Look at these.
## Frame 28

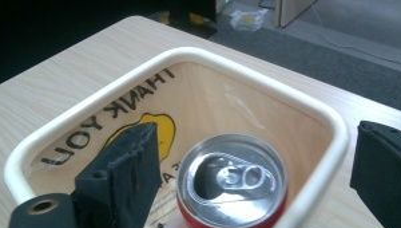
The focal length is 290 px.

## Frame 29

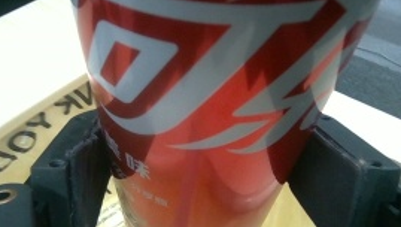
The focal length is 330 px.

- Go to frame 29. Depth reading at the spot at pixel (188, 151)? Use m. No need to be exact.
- About 0.06 m.
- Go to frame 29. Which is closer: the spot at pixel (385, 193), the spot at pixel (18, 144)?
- The spot at pixel (385, 193), it seems.
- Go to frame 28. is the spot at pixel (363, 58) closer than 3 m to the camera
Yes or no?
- Yes.
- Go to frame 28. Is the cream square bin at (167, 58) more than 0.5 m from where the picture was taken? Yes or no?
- No.
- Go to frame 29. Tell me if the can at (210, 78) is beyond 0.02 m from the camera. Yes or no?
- Yes.
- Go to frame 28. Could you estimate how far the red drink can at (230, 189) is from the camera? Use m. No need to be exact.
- 0.14 m or so.
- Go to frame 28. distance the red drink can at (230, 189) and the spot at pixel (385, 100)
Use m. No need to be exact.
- Roughly 1.35 m.
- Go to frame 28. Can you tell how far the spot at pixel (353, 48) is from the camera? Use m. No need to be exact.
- 1.48 m from the camera.
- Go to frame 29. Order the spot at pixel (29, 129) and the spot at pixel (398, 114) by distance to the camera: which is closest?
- The spot at pixel (29, 129) is closer.
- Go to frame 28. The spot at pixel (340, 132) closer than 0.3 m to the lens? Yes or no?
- Yes.
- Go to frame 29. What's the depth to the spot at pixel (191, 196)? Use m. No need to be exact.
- 0.07 m.
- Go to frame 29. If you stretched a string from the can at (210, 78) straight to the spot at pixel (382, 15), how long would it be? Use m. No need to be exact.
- Around 1.96 m.
